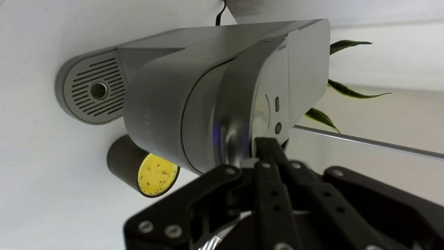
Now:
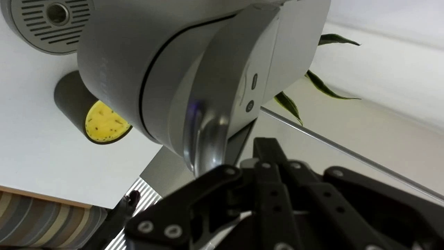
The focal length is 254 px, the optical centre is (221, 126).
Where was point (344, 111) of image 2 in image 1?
[380, 108]
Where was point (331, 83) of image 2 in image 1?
[358, 83]
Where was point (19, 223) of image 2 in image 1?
out of view
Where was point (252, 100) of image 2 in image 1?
[279, 122]
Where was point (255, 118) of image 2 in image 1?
[287, 140]
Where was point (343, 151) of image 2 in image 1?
[391, 150]
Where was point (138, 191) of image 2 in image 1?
hidden
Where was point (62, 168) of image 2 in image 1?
hidden
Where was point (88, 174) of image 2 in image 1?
hidden
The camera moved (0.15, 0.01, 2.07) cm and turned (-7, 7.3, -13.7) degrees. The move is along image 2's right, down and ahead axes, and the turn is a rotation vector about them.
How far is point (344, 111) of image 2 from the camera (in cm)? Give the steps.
Match in image 1: (380, 108)
Lens distortion: small
With the camera's turn undone = (380, 108) rotated by (7, -7.3, 13.7) degrees = (343, 111)
Parallax in x = 343 − 344 = -1 px, too small to triangulate
Depth by eye ≈ 103.8 cm
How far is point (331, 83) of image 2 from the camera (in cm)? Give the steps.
Match in image 1: (358, 83)
Lens distortion: small
With the camera's turn undone = (358, 83) rotated by (7, -7.3, 13.7) degrees = (331, 83)
Parallax in x = 331 − 331 = 0 px, too small to triangulate
Depth by eye ≈ 106.1 cm
